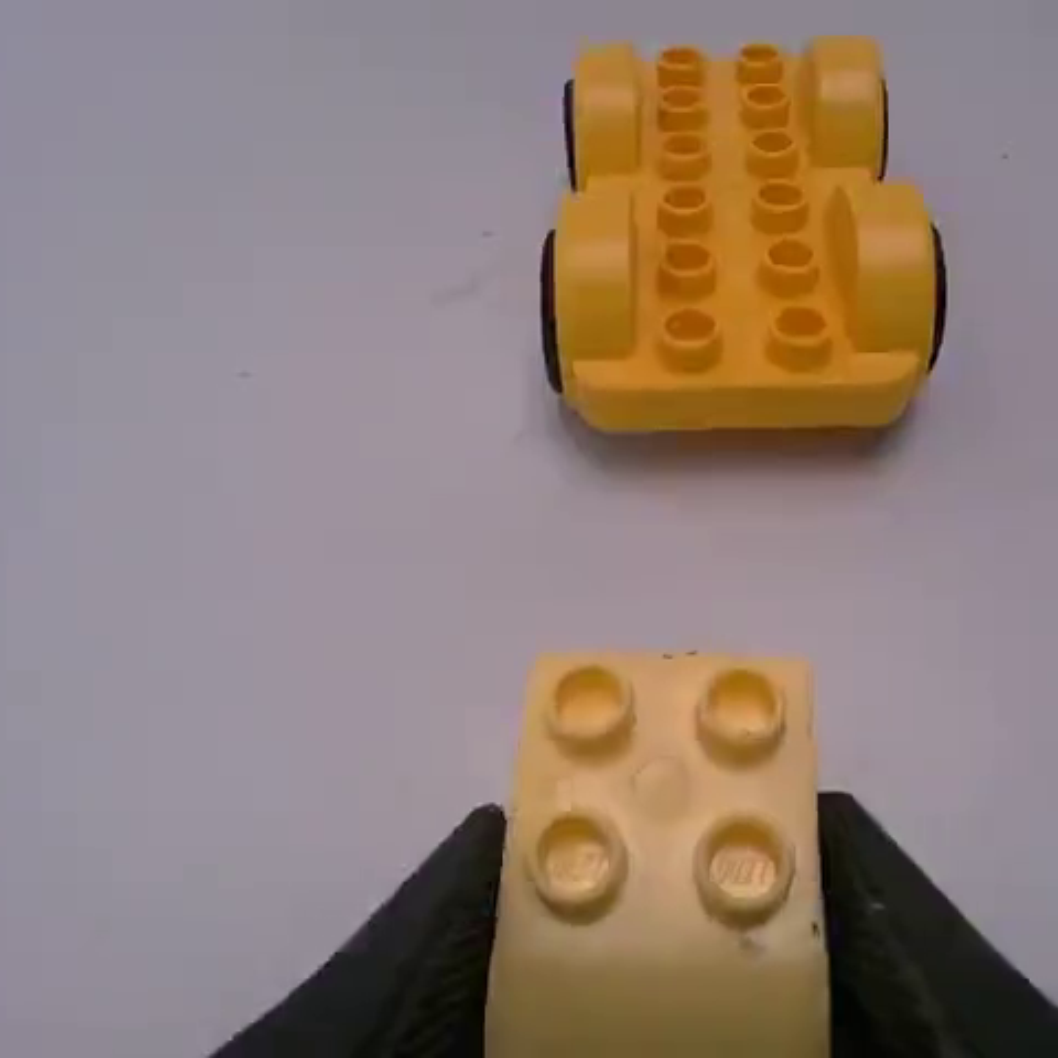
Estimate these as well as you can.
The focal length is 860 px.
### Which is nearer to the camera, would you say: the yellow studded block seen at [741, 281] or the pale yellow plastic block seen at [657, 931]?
the pale yellow plastic block

